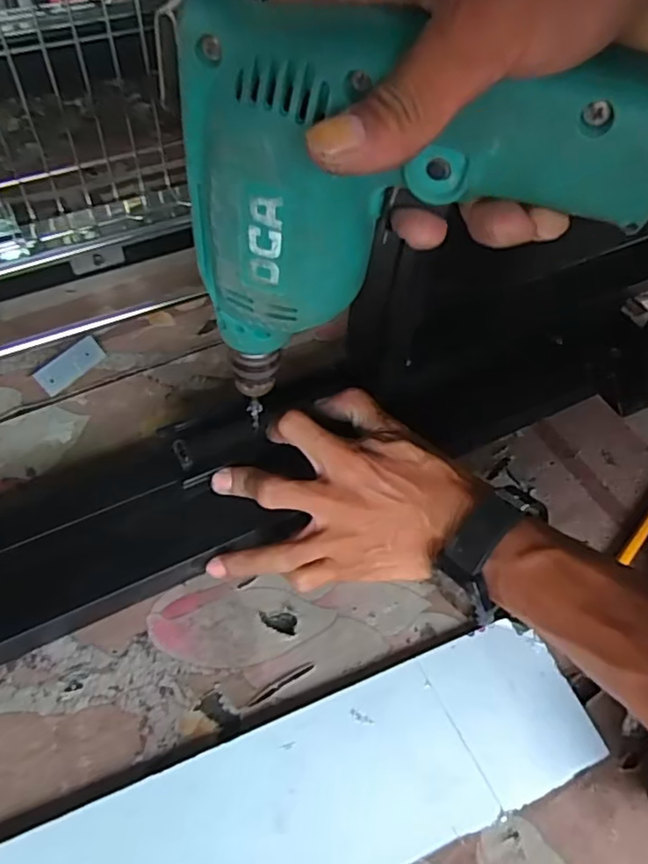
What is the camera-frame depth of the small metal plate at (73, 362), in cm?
43.4
